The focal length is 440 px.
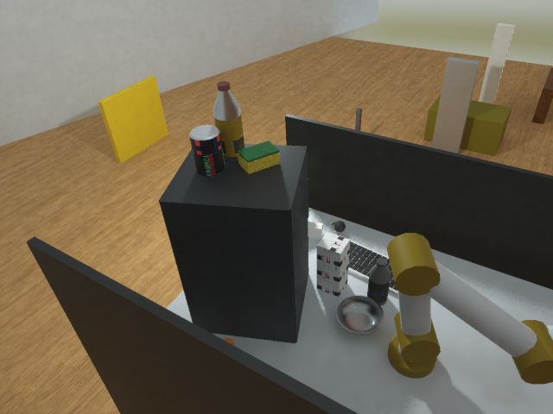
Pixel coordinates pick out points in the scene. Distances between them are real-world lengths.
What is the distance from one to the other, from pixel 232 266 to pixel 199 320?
0.914ft

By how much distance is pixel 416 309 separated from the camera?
40.96 inches

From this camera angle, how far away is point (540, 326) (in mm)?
1007

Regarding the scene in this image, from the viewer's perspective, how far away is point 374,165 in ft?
5.302

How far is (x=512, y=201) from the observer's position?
140.3 cm

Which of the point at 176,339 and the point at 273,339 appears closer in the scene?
the point at 176,339

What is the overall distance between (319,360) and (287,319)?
15.0cm

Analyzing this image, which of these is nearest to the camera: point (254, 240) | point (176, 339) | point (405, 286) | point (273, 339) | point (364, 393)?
point (176, 339)

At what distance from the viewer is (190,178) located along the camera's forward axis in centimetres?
110.3

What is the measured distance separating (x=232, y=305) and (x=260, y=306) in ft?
0.263

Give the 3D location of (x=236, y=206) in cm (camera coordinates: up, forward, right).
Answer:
(0.1, 100.0, -9.1)

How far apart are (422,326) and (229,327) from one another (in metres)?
0.543

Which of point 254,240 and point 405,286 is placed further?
point 254,240

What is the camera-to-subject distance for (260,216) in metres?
1.005

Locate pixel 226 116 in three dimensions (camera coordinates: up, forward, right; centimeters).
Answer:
(22.1, 107.1, -12.1)

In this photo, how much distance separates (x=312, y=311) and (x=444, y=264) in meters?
0.494

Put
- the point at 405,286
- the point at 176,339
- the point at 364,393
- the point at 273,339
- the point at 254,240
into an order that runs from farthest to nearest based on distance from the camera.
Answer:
the point at 273,339
the point at 364,393
the point at 254,240
the point at 405,286
the point at 176,339

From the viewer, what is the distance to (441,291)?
0.967 metres

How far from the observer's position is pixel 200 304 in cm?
124.9

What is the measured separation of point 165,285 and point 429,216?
1.507 meters

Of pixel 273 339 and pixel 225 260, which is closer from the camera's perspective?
pixel 225 260

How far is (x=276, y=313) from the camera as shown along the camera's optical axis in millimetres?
1212

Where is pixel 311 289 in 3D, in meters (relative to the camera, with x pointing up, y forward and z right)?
(-0.270, 1.442, 0.114)
